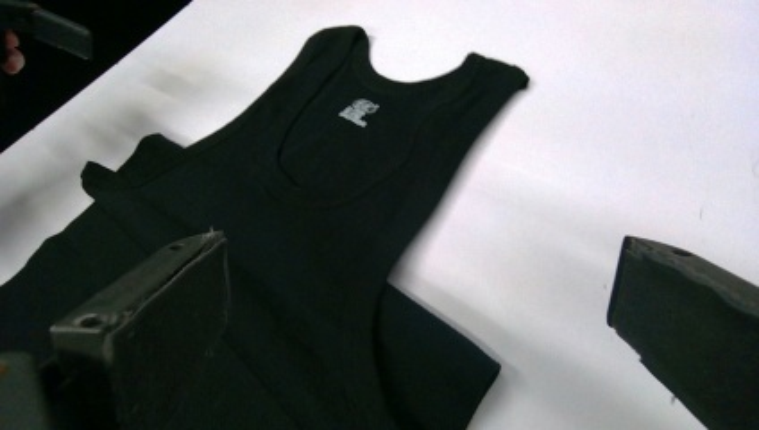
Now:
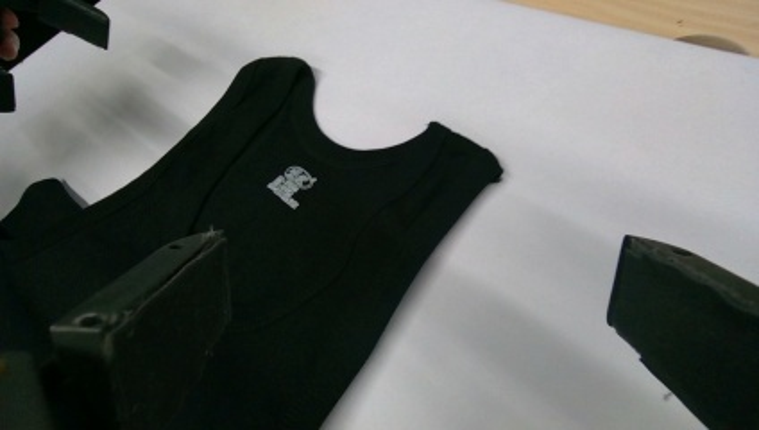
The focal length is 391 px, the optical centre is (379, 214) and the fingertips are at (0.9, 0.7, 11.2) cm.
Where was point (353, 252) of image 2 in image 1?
[414, 146]
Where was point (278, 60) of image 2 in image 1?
[338, 28]
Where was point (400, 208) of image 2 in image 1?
[448, 113]
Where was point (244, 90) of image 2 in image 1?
[312, 53]
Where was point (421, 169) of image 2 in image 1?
[463, 85]
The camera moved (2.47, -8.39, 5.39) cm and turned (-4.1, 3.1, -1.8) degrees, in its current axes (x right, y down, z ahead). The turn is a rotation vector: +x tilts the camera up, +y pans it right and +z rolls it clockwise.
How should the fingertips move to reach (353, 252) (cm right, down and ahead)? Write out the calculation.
In image 1: (414, 146)
Lens distortion: small
Without the rotation = (414, 146) rotated by (4.1, -3.1, 1.8) degrees = (396, 118)
Disparity in y = 118 - 252 = -134 px
Pixels from centre = 118 - 214 = -96 px
Depth = (focal length × move down - pixels from centre × move ahead) / disparity = (391 × (-8.39) - (-96) × 5.39) / (-134) = (-3280.49 - (-517.44)) / (-134) = -2763.05 / (-134) = 20.6 cm
Right of the camera = (x - centre x) × depth / focal length = (353 - 379) × 20.6 / 391 = -1.4 cm
Down from the camera = (y - centre y) × depth / focal length = (252 - 214) × 20.6 / 391 = 2.0 cm
Offset = (right, down, depth) - fingertips = (-1.4, 2.0, 20.6) - (0.9, 0.7, 11.2) = (-2.3, 1.3, 9.4) cm
Between the fingers? no
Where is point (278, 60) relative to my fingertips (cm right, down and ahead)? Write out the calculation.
In image 1: (338, 28)
Lens distortion: small
Without the rotation = (338, 28) rotated by (4.1, -3.1, 1.8) degrees = (321, -11)
Disparity in y = -11 - 60 = -71 px
Pixels from centre = -11 - 214 = -225 px
Depth = (focal length × move down - pixels from centre × move ahead) / disparity = (391 × (-8.39) - (-225) × 5.39) / (-71) = (-3280.49 - (-1212.75)) / (-71) = -2067.74 / (-71) = 29.1 cm
Right of the camera = (x - centre x) × depth / focal length = (278 - 379) × 29.1 / 391 = -7.5 cm
Down from the camera = (y - centre y) × depth / focal length = (60 - 214) × 29.1 / 391 = -11.5 cm
Offset = (right, down, depth) - fingertips = (-7.5, -11.5, 29.1) - (0.9, 0.7, 11.2) = (-8.4, -12.2, 17.9) cm
Between the fingers? no
